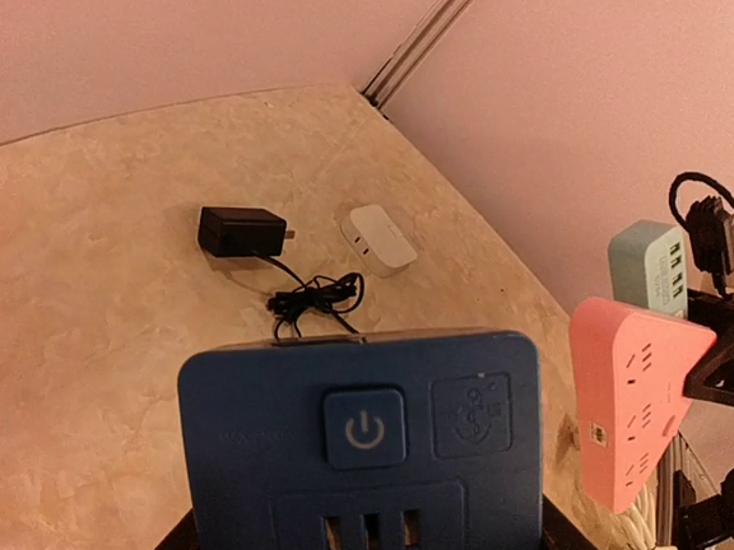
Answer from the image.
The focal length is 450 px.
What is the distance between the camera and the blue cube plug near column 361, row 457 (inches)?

2.5

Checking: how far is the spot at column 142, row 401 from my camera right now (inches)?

8.1

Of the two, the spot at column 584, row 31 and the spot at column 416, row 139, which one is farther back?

spot at column 416, row 139

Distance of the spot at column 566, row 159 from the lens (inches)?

23.0

